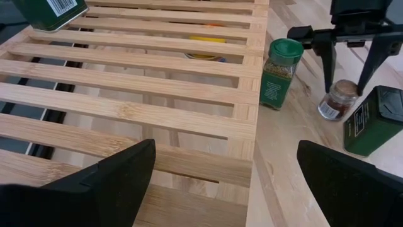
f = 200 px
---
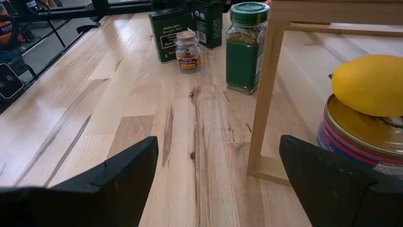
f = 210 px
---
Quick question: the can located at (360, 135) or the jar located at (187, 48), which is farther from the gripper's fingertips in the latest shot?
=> the jar
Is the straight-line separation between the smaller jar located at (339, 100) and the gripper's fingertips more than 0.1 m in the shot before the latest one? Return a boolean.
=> true
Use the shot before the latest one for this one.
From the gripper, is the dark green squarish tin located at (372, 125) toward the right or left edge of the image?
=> right
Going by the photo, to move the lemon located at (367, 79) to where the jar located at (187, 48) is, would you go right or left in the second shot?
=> left
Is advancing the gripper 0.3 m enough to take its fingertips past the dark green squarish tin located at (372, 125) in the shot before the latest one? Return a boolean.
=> true
